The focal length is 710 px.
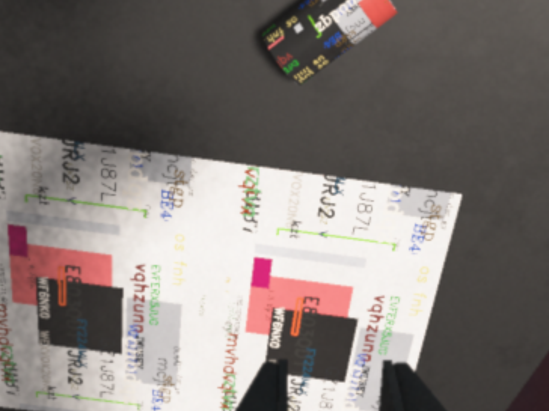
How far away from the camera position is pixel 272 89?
400 mm

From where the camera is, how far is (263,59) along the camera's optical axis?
39.3cm

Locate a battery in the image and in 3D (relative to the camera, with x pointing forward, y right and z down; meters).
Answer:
[329, 21], at (0.351, 0.027, -0.089)

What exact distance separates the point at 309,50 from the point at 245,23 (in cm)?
4.9

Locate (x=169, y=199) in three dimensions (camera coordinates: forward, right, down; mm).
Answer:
(432, -63, -3)

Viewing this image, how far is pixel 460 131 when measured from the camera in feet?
1.323

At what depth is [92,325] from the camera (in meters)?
0.474

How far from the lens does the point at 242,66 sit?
396 mm

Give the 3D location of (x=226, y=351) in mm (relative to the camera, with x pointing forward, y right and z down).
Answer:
(476, -32, 99)

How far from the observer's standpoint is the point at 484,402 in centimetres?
48.2

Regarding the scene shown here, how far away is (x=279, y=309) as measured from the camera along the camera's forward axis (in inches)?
18.10

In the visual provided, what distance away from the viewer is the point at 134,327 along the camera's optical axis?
47.2cm
